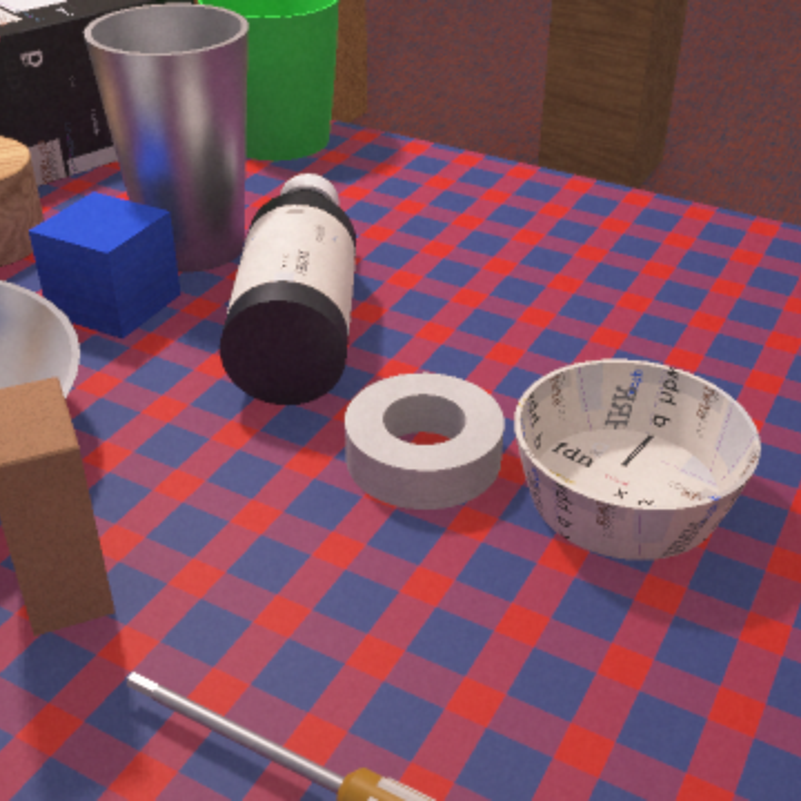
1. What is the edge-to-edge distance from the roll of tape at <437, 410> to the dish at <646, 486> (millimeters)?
7
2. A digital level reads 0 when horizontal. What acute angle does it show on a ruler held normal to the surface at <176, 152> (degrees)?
6
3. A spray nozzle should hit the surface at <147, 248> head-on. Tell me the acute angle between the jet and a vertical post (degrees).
90
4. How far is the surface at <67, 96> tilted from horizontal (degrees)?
90
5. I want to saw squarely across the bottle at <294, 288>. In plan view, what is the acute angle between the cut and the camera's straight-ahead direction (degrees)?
89
